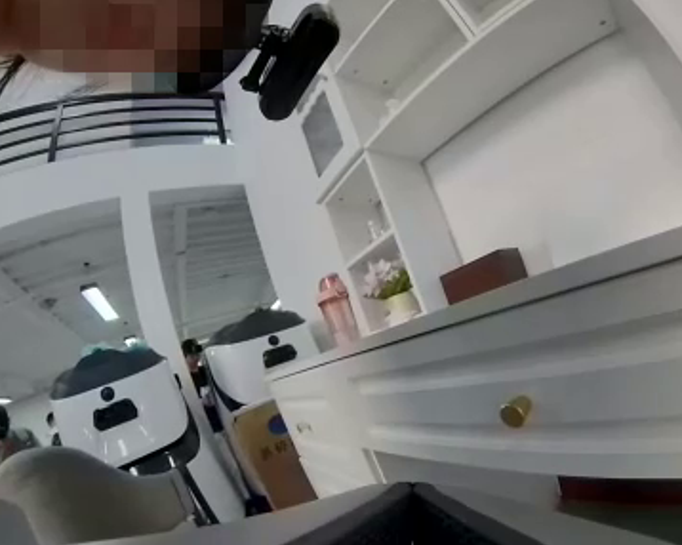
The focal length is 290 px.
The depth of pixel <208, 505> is sixty-nine centimetres.
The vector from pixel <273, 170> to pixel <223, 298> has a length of three hundred ninety-two centimetres.
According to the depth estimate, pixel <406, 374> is twenty-nine centimetres from the camera.
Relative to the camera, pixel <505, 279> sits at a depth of sixty-two centimetres.
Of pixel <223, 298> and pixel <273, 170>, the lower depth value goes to pixel <273, 170>.
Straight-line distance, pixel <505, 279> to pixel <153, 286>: two hundred twenty centimetres.
